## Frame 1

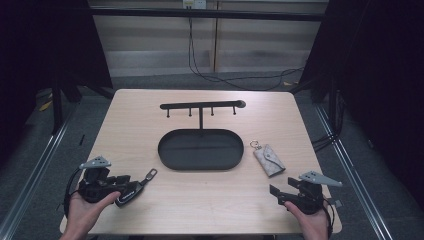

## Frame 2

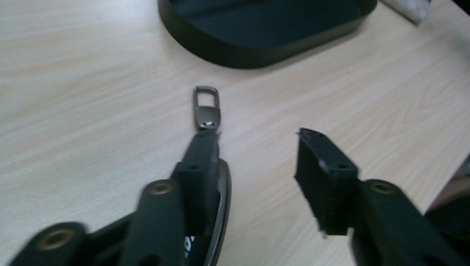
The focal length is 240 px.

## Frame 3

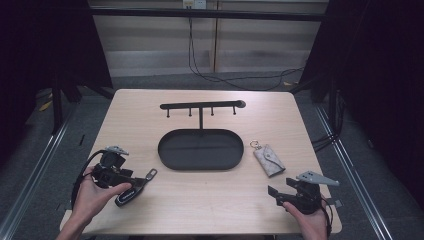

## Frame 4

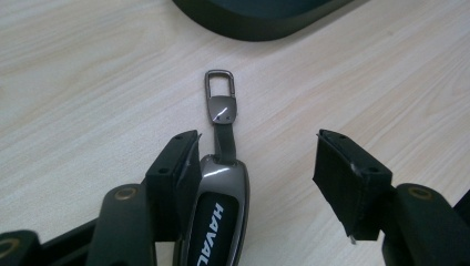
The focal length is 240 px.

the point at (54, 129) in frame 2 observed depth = 15.9cm
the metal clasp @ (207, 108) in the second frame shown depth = 19.3cm
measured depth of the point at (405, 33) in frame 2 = 35.4cm
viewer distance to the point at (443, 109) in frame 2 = 29.8cm
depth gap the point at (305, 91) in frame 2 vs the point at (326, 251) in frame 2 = 6.5cm
